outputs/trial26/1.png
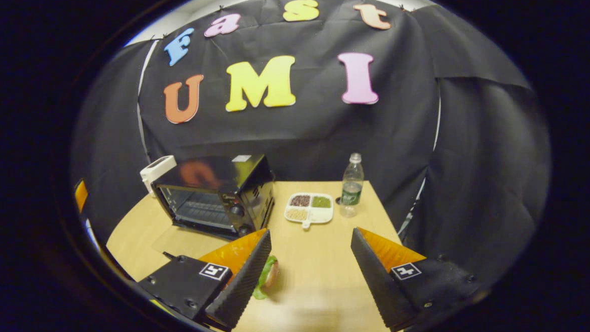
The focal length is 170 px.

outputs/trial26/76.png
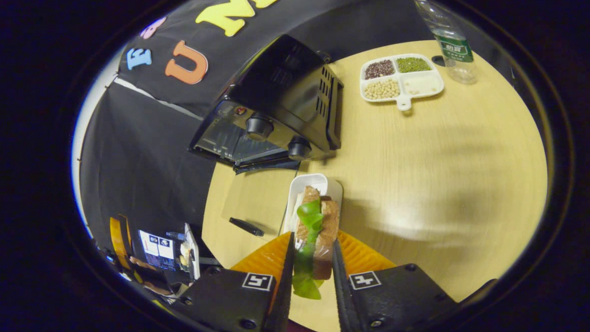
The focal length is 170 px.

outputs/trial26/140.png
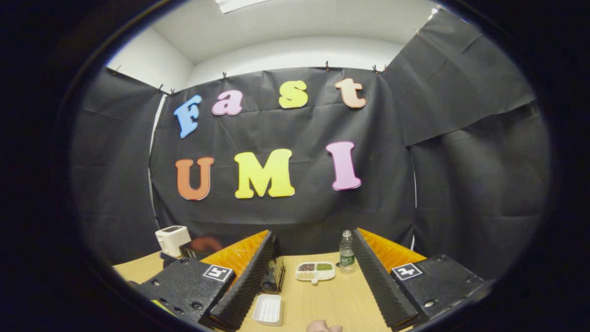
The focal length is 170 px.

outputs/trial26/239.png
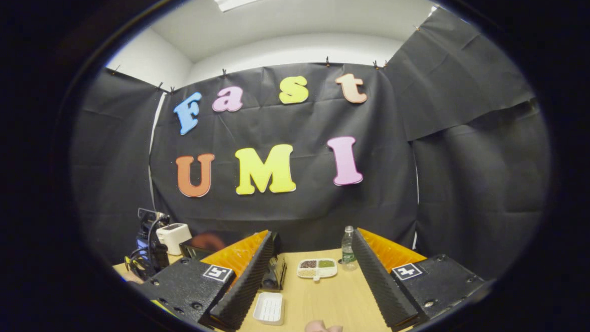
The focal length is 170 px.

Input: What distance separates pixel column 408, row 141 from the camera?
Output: 81.7 cm
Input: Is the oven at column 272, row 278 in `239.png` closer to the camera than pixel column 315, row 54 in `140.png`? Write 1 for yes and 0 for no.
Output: 1
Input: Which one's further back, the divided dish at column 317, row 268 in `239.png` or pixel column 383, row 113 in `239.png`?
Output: pixel column 383, row 113 in `239.png`
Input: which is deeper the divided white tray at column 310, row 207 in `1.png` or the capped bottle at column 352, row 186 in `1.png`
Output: the divided white tray
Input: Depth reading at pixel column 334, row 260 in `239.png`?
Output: 56.6 cm
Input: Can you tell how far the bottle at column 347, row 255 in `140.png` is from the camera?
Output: 48.6 cm
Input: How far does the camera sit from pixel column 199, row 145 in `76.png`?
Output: 40.1 cm
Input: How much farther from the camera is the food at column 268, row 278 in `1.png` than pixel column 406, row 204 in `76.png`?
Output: 7.9 cm
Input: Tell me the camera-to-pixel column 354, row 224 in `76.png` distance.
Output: 19.3 cm
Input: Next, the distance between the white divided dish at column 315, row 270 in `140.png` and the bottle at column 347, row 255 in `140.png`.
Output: 16.0 cm
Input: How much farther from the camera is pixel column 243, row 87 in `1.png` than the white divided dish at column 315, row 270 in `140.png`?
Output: 14.7 cm
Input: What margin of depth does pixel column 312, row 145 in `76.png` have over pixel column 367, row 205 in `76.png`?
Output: 3.6 cm
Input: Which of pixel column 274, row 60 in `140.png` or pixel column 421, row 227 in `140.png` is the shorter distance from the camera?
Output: pixel column 421, row 227 in `140.png`
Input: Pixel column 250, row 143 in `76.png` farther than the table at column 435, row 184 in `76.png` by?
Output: 33.0 cm
